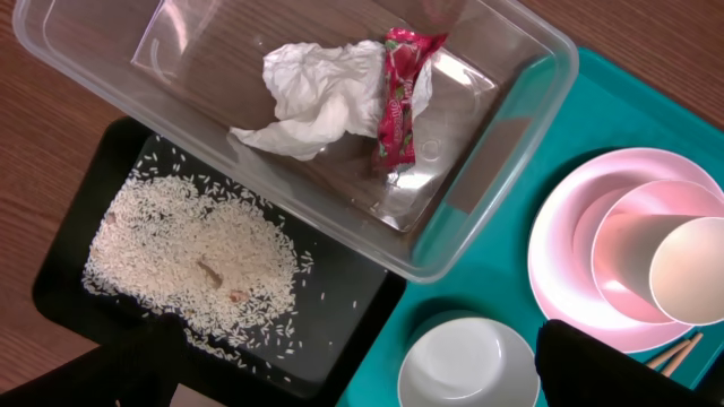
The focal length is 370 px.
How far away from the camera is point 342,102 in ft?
0.874

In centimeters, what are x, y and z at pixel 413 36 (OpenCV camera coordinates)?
(4.1, -13.8, 30.1)

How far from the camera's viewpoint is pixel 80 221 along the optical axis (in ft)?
1.020

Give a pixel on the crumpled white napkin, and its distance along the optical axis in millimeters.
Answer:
(311,96), 288 millimeters

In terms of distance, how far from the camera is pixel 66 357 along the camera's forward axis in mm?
351

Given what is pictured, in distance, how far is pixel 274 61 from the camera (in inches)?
11.92

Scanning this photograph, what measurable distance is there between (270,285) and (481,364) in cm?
21.4

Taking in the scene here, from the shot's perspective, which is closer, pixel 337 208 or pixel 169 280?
pixel 337 208

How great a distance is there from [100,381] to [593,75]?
1.261 feet

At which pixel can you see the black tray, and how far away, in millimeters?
[338,317], 348 millimeters

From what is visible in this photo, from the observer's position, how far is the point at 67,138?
323 mm

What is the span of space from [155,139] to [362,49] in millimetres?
197

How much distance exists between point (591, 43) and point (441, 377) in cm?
33.3

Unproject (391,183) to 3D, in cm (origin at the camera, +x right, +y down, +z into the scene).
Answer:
(2.5, -1.9, 33.2)

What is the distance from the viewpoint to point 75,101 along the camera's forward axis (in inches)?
12.55

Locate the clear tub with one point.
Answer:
(498, 170)

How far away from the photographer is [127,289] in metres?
0.338

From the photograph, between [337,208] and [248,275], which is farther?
[248,275]

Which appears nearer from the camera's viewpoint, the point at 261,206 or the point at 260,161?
the point at 260,161

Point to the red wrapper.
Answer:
[398,96]

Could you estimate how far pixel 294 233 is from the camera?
13.23 inches
